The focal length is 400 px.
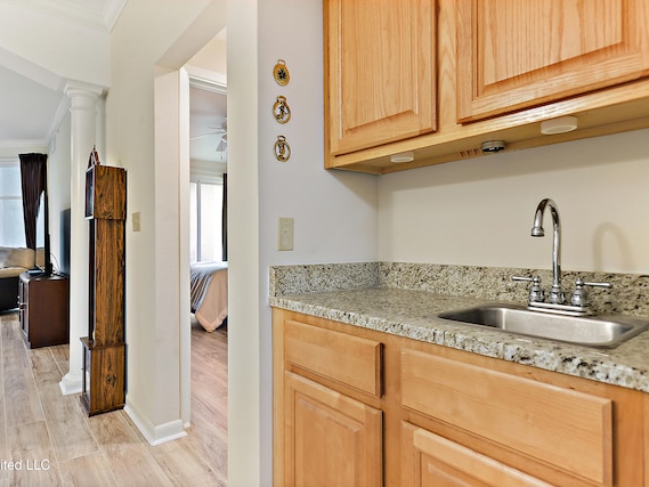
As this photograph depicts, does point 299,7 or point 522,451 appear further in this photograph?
point 299,7

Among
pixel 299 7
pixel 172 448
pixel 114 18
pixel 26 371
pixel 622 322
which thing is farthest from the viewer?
pixel 26 371

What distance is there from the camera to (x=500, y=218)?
140 cm

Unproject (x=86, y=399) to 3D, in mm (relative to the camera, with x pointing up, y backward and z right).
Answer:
(-1036, -2616, -1582)

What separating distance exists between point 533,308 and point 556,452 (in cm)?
54

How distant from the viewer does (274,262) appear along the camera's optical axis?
142 cm

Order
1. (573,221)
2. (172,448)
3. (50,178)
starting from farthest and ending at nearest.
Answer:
(50,178), (172,448), (573,221)

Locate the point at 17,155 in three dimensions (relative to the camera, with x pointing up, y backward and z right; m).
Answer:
(1.51, -6.73, -5.26)

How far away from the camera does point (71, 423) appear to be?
239cm

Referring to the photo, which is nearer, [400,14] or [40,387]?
[400,14]

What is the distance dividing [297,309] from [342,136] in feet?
2.17

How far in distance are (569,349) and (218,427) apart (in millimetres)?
2173

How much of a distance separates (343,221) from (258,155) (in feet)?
1.51

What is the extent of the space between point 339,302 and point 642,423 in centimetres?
80

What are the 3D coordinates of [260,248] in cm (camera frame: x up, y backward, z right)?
(-2, -139, -22)

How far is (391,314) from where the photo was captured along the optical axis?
1.11 metres

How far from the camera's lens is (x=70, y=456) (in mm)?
2027

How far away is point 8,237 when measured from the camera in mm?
6864

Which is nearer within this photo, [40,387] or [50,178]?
[40,387]

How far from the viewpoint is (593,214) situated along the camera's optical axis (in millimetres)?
1191

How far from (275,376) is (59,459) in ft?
4.78

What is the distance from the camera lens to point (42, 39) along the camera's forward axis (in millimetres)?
2737

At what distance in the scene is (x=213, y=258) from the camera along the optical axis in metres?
8.10
